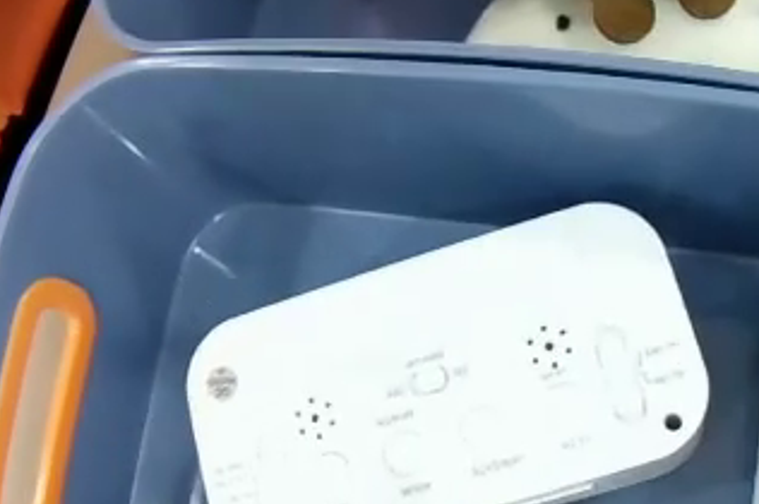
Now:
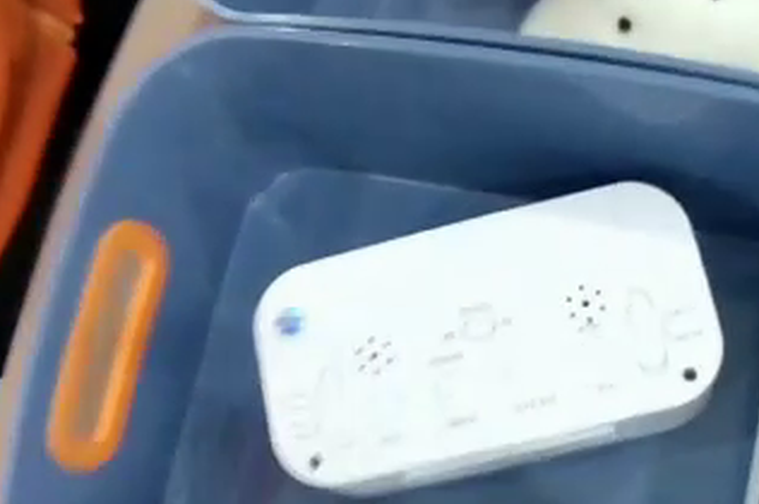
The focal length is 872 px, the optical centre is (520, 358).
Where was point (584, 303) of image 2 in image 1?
[548, 346]
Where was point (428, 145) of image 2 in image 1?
[372, 174]
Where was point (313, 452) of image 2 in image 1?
out of view
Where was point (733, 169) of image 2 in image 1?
[713, 181]
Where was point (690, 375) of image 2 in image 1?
[673, 423]
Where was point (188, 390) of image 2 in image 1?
[131, 455]
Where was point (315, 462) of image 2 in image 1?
out of view
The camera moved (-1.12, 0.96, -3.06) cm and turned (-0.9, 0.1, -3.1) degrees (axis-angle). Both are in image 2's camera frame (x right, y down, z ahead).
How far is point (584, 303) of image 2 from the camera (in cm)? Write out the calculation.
Match in image 1: (548, 346)
Lens distortion: small
Corrected for the turn = (548, 346) rotated by (0.9, -0.1, 3.1) degrees = (547, 334)
Parallax in x = 547 - 584 = -37 px
Pixels from centre = 547 - 520 = 27 px
Depth = (focal length * move right - pixels from centre * move ahead) / parallax = (872 * (-1.12) - 27 * (-3.06)) / (-37) = (-976.64 - (-82.62)) / (-37) = -894.02 / (-37) = 24.2 cm
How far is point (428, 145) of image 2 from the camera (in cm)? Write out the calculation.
Match in image 1: (372, 174)
Lens distortion: small
Corrected for the turn = (372, 174) rotated by (0.9, -0.1, 3.1) degrees = (380, 152)
Parallax in x = 380 - 428 = -48 px
Pixels from centre = 380 - 520 = -140 px
Depth = (focal length * move right - pixels from centre * move ahead) / parallax = (872 * (-1.12) - (-140) * (-3.06)) / (-48) = (-976.64 - 428.4) / (-48) = -1405.04 / (-48) = 29.3 cm
